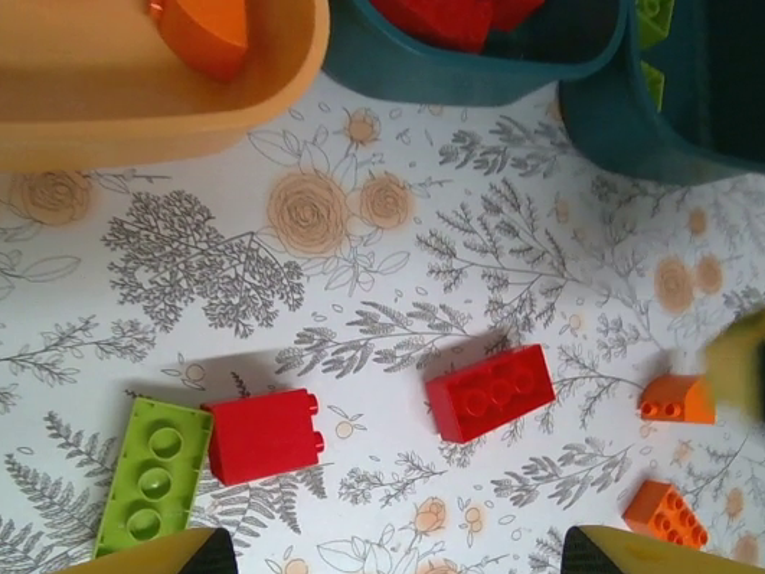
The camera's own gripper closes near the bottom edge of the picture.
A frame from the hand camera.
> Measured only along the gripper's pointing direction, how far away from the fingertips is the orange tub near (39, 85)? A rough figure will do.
Around 17 centimeters to go.
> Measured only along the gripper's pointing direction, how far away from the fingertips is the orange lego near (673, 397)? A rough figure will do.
Around 22 centimeters to go.
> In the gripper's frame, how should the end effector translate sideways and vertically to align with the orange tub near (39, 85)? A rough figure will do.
To line the gripper up with the orange tub near (39, 85) in its own frame, it should move 14 centimeters left and 7 centimeters up.
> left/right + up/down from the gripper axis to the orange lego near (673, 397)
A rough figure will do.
It's 17 centimeters right and 10 centimeters down in the gripper's frame.
